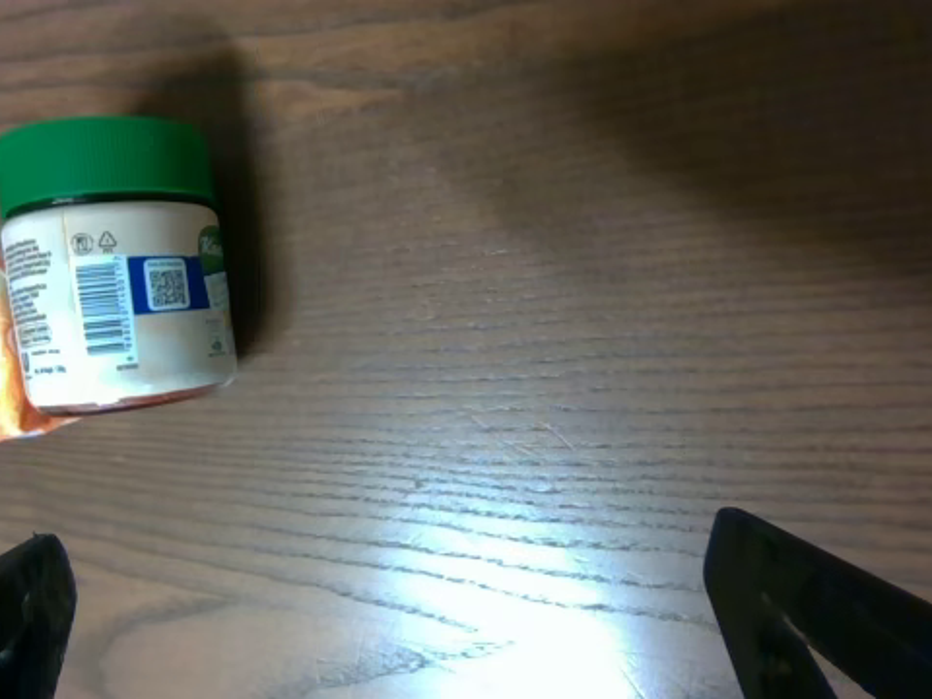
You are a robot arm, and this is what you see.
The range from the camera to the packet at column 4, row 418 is 21.1 cm.
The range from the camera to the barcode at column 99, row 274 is 17.7 cm.
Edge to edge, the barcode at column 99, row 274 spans 1.3 cm.
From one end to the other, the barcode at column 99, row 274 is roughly 2.6 cm.
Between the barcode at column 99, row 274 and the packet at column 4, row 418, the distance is 7.3 cm.
